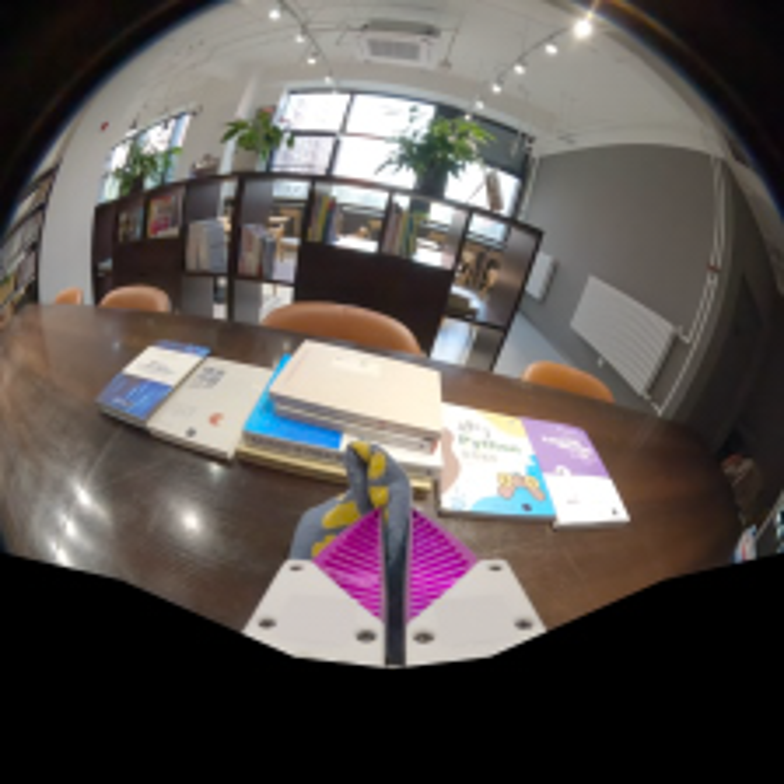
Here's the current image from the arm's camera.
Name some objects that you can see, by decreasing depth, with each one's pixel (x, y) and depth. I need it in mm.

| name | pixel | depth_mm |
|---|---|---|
| white radiator | [544, 267] | 3880 |
| white radiator | [628, 334] | 2171 |
| dark wooden bookshelf | [418, 288] | 1379 |
| green potted plant | [442, 148] | 1060 |
| orange chair | [544, 372] | 818 |
| orange chair | [369, 327] | 781 |
| colorful Python book | [491, 467] | 452 |
| purple white book | [582, 491] | 432 |
| white book | [341, 386] | 411 |
| white book | [208, 414] | 398 |
| white book | [418, 446] | 387 |
| blue book | [264, 425] | 364 |
| beige book | [260, 456] | 361 |
| colorful Python book | [264, 428] | 361 |
| blue book | [134, 397] | 359 |

